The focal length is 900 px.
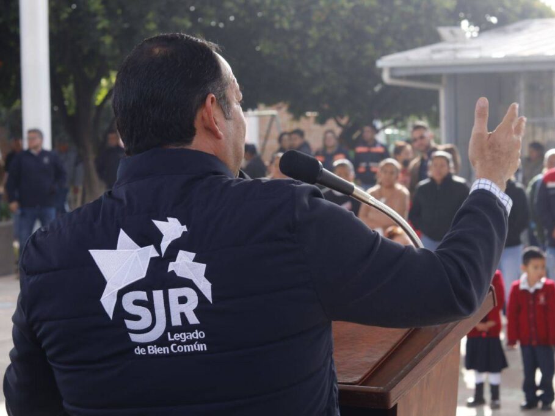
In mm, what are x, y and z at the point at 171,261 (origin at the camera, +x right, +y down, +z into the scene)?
(-191, 96, 1621)

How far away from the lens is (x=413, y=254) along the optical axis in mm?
1633

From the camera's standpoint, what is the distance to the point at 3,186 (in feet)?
47.8

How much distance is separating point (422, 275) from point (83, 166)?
1905 centimetres

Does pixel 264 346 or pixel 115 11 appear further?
pixel 115 11

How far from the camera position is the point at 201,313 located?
1617 millimetres

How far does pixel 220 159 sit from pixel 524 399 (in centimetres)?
534

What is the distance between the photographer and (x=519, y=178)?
12.8 metres

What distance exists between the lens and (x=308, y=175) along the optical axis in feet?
6.26

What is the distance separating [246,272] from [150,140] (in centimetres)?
36

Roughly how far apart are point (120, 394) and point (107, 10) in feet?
54.4

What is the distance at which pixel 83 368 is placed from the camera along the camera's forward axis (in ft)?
5.67

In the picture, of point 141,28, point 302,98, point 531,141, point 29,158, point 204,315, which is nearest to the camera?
point 204,315

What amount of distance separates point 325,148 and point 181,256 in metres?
12.4

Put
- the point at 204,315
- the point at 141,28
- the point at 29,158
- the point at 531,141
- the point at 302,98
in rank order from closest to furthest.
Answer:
1. the point at 204,315
2. the point at 29,158
3. the point at 531,141
4. the point at 141,28
5. the point at 302,98

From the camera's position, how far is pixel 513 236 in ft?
27.9

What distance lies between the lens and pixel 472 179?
13.8 meters

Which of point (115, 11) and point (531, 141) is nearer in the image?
point (531, 141)

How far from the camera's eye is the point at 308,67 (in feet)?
70.2

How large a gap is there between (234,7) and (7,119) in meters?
15.3

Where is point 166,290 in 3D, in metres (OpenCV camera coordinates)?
(-0.20, 0.15, 1.62)

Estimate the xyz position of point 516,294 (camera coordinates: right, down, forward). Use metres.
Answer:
(1.80, 0.65, 6.78)

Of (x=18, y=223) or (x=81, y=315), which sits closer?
(x=81, y=315)
